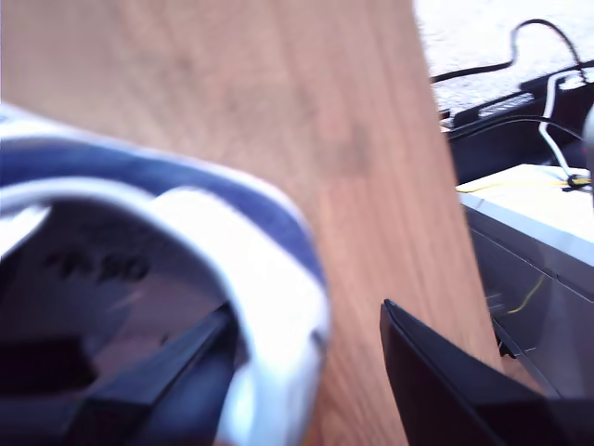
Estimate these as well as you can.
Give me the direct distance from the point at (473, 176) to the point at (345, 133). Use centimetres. 69.1 centimetres.
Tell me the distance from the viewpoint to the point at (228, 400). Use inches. 4.5 inches.
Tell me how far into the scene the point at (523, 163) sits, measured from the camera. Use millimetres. 791 millimetres.
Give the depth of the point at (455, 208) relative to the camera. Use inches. 7.4 inches.
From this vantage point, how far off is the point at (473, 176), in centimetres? 79.6 centimetres.
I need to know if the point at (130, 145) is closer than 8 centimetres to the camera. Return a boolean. False
